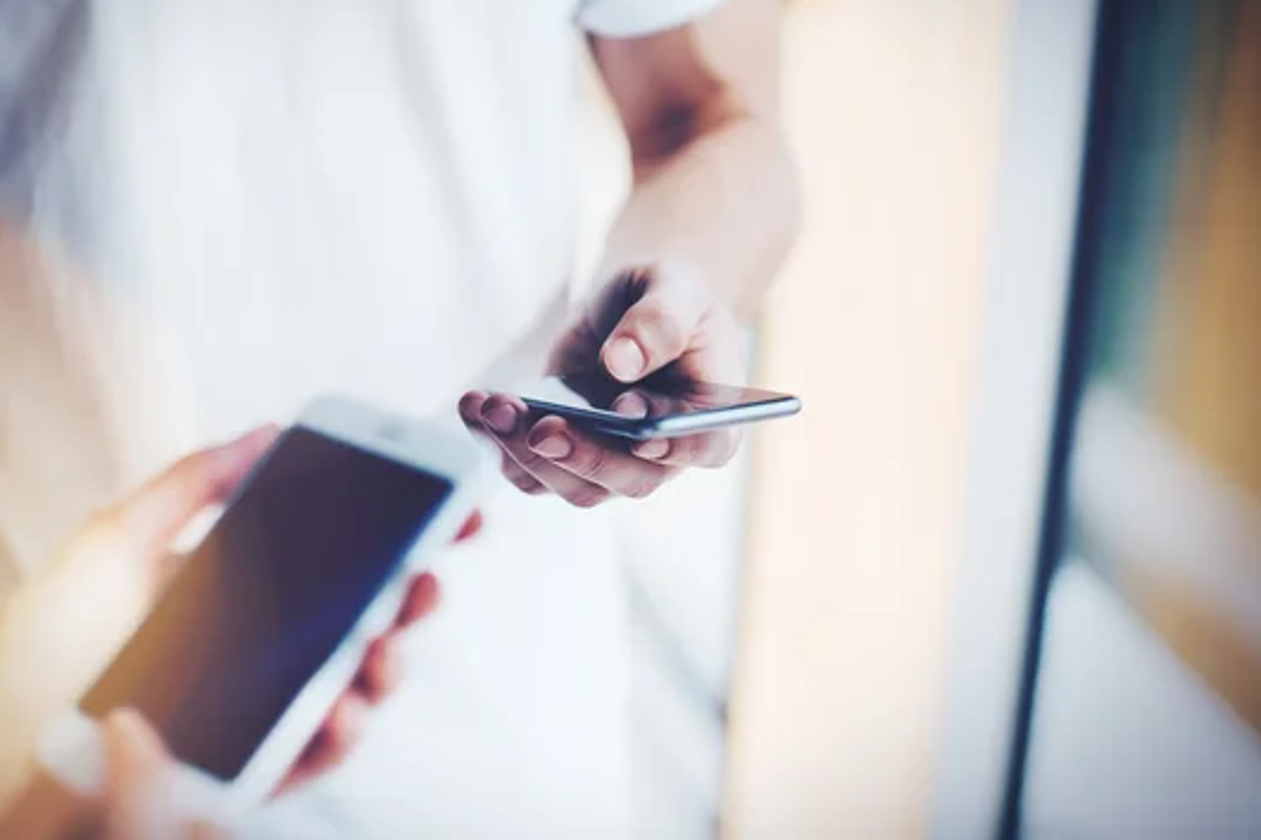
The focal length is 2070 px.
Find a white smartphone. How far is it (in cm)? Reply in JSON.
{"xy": [279, 603], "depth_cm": 55.5}
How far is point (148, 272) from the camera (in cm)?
53.9
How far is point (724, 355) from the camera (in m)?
0.570
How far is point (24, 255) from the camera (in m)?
0.533
